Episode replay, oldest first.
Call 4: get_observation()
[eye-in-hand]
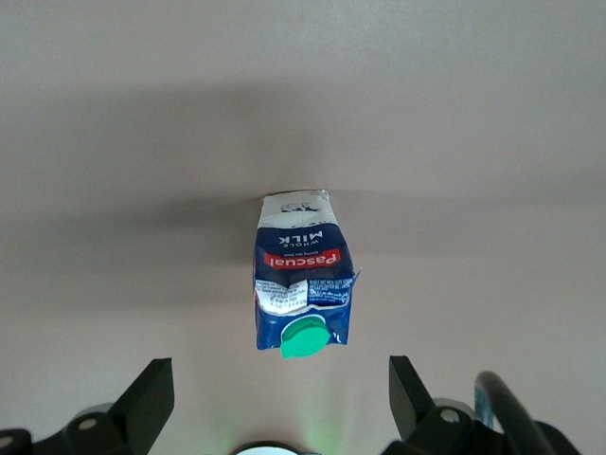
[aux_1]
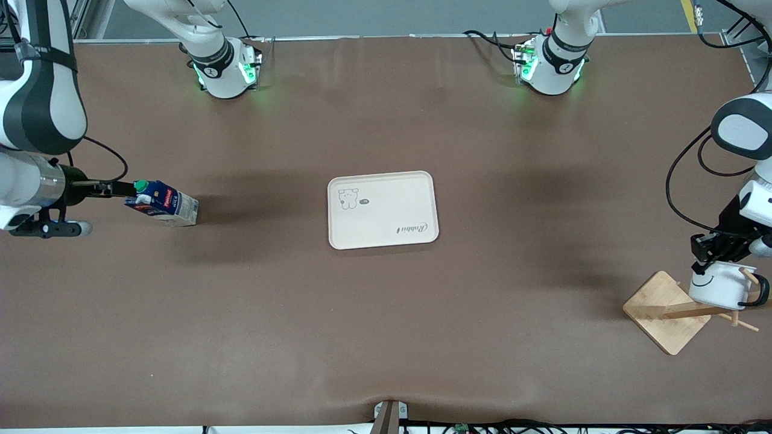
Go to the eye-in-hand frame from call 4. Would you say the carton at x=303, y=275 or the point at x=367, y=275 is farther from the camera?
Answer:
The point at x=367, y=275
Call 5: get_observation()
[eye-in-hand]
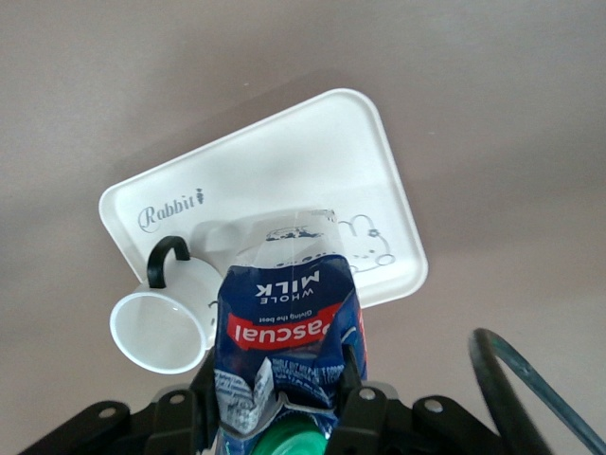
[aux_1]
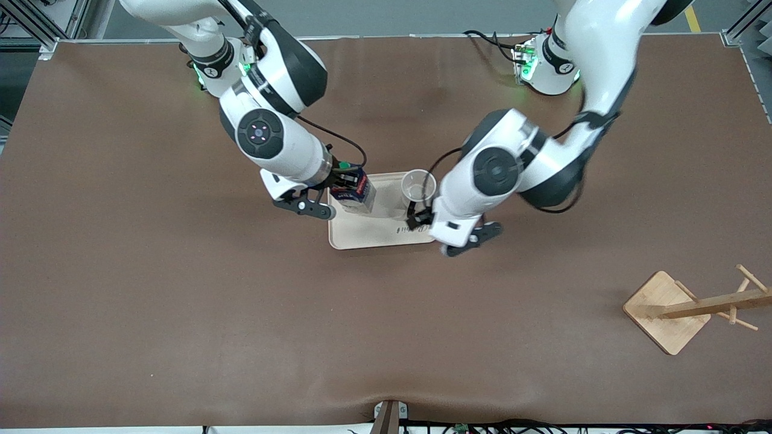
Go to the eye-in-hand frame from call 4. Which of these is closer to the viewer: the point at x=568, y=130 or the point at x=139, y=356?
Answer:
The point at x=568, y=130
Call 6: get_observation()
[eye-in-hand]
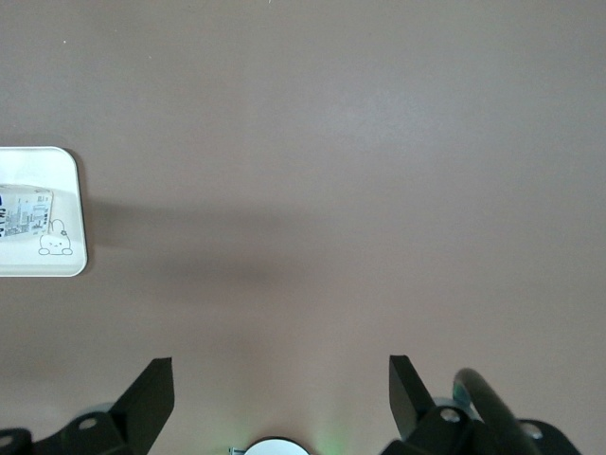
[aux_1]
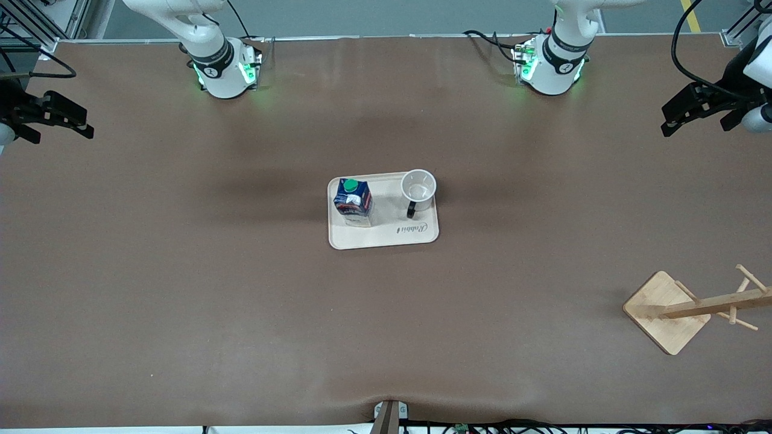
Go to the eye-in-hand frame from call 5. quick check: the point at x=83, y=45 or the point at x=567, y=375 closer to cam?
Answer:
The point at x=83, y=45
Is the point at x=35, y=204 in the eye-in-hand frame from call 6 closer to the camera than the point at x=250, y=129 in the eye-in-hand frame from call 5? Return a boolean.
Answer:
False
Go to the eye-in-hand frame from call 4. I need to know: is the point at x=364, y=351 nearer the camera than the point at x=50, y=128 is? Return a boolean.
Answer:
False
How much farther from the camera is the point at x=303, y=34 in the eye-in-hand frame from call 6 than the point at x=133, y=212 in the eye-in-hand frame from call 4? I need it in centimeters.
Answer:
13.2 centimetres
